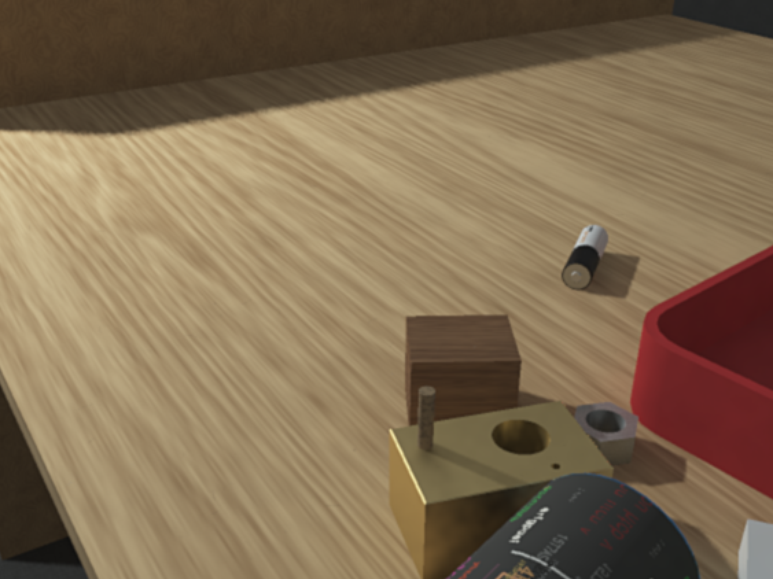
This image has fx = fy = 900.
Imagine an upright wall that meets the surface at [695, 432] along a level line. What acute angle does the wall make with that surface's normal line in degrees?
90°.

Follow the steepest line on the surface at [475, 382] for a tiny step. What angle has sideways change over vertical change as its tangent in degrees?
0°.

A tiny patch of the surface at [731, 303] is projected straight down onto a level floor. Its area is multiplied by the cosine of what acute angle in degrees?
90°.

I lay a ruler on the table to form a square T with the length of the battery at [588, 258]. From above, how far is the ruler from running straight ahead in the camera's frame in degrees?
68°.

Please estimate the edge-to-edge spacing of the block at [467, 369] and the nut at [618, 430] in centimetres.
3.0 centimetres.

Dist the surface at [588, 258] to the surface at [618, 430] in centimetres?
18.5 centimetres.

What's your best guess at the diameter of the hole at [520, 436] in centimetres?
2.7 centimetres.

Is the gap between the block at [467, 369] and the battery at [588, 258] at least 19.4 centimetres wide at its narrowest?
No.

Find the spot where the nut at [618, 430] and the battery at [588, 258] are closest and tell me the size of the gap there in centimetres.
15.9 centimetres.

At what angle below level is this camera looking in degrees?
28°.

